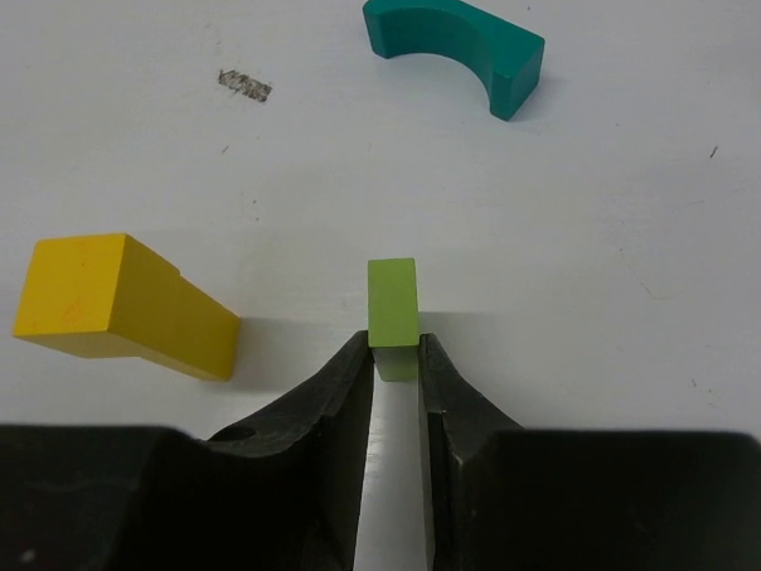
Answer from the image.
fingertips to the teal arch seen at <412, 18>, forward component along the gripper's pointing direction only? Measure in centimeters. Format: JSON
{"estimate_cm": 13.8}
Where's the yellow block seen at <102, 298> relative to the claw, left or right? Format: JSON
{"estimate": "left"}
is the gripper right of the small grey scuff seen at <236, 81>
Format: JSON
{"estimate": true}
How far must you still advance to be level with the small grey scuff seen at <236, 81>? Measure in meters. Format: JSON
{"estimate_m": 0.140}
